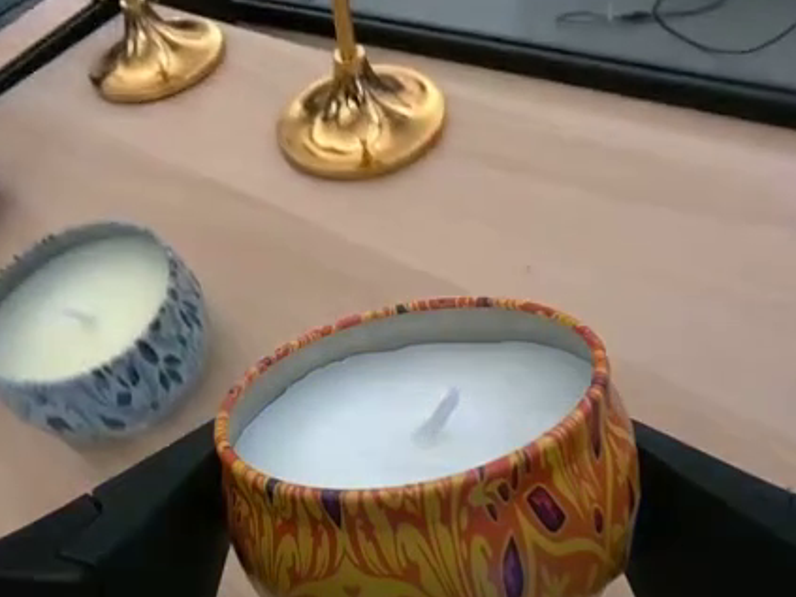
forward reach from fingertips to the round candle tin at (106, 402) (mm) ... 44
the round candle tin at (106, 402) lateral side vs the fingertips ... left
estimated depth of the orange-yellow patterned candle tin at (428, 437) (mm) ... 89
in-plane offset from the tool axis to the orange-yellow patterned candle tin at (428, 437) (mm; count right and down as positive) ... (+1, -11)
